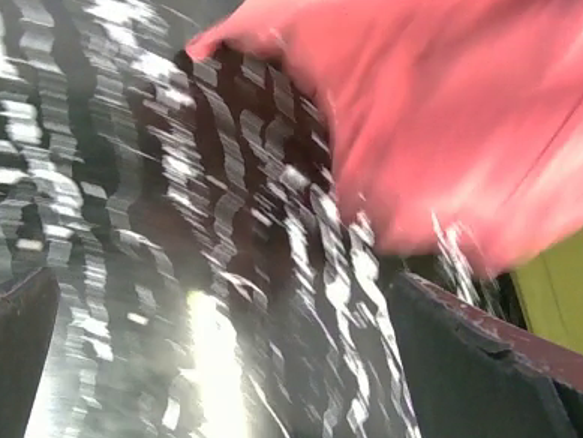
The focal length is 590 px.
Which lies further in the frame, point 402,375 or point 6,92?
point 402,375

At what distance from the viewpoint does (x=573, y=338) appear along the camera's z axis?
612mm

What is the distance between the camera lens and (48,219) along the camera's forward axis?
37.6 cm

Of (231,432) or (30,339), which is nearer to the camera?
(30,339)

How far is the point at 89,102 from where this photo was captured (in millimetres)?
408

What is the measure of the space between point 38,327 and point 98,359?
0.877 ft

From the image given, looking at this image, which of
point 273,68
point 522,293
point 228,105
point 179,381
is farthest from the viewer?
point 522,293

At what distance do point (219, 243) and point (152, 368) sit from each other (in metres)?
0.108

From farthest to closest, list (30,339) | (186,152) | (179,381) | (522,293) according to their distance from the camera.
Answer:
(522,293), (186,152), (179,381), (30,339)

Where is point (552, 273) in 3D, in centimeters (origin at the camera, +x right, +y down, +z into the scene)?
(26.1, 5.5, 61.6)

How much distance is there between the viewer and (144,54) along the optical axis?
1.454 feet

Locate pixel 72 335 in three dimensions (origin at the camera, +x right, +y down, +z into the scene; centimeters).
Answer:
(-14.4, 7.7, 37.3)

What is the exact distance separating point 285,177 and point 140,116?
0.139m

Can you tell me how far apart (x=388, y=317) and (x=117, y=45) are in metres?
0.338

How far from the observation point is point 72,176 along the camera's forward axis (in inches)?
15.41

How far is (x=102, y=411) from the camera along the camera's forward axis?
0.377 metres

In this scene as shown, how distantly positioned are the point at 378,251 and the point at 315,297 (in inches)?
3.59

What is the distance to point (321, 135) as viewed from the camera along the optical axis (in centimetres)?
54.5

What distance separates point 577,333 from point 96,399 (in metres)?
0.471

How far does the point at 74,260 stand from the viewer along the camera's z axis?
38.2cm

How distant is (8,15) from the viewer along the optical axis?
382mm

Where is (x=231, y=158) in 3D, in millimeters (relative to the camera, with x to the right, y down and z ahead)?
(-50, -50, 477)

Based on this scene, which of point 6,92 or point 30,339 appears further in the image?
point 6,92
